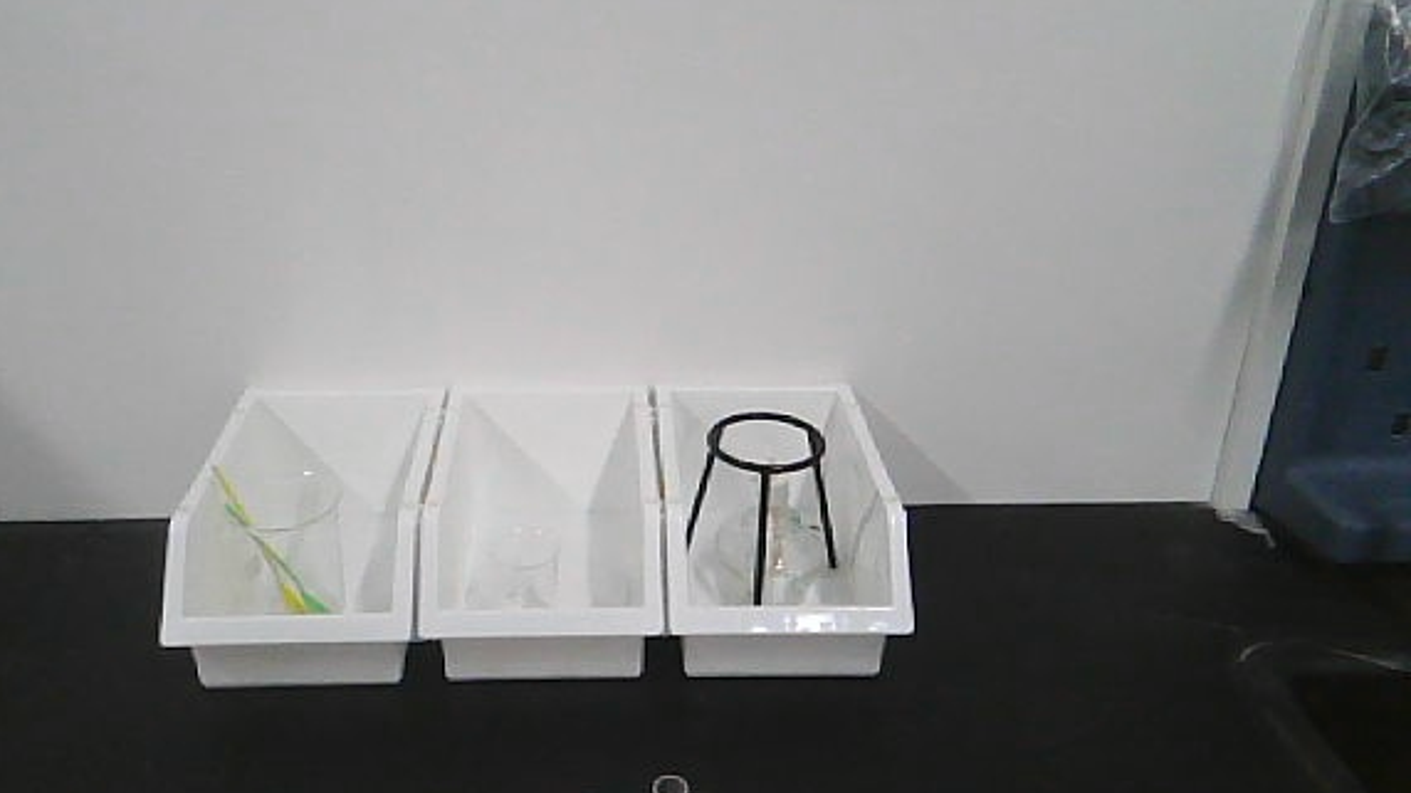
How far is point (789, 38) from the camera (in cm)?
84.8
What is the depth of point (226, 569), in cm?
82.8
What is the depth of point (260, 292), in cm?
90.9
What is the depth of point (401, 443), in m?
0.947
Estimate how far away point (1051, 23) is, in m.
0.852
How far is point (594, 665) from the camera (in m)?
0.798
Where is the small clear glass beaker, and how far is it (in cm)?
(530, 554), 92.0 cm
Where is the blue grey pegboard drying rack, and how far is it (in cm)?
(1335, 458), 95.6 cm
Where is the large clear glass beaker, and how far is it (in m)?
(292, 522), 0.957 m
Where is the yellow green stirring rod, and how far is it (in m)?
(297, 594), 0.860 m
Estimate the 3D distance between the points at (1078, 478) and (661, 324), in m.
0.375
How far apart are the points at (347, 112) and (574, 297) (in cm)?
21.2
